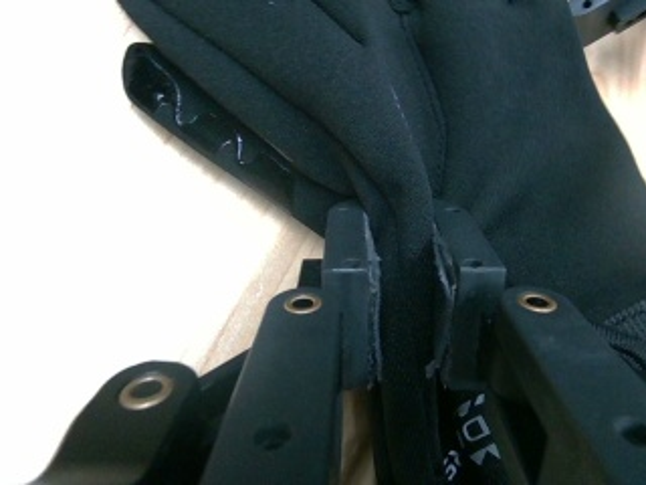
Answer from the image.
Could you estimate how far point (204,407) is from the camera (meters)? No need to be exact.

About 0.06 meters.

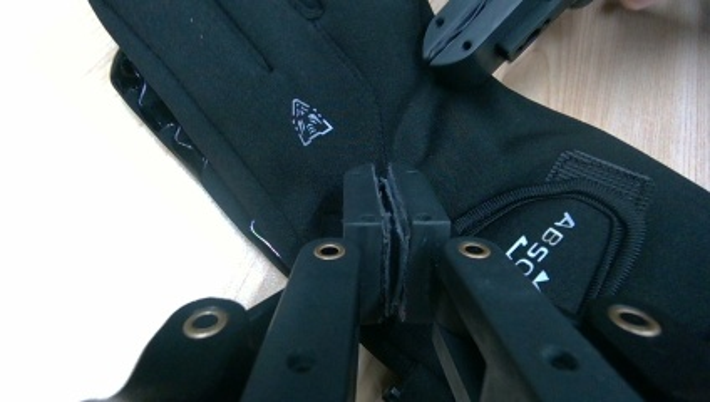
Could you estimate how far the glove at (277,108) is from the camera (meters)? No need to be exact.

About 0.10 meters.

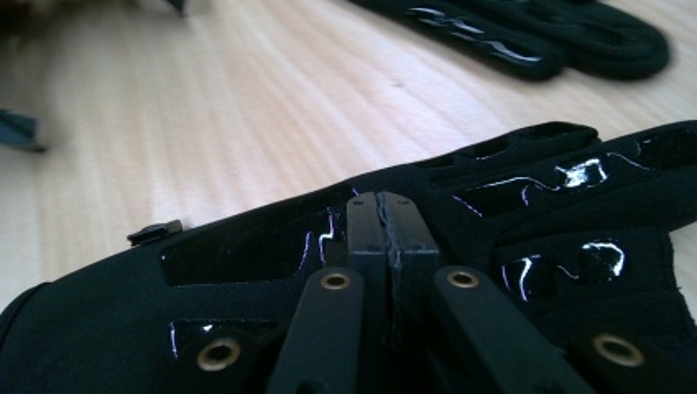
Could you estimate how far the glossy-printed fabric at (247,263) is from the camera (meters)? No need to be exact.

About 0.10 meters.

